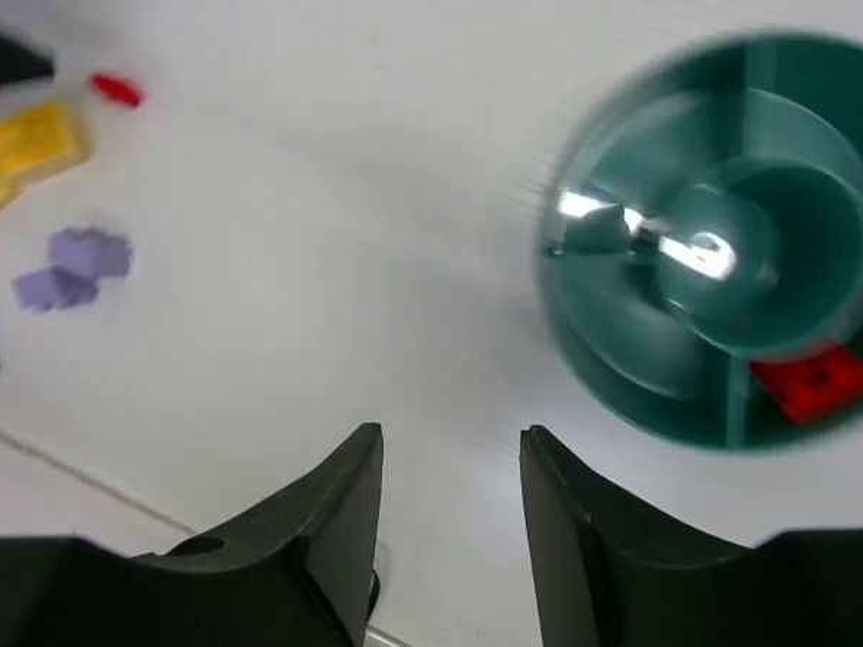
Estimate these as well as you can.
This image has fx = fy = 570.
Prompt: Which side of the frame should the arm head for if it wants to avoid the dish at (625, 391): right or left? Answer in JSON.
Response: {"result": "left"}

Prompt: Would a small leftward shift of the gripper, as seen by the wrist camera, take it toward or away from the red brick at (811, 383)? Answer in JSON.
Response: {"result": "away from"}

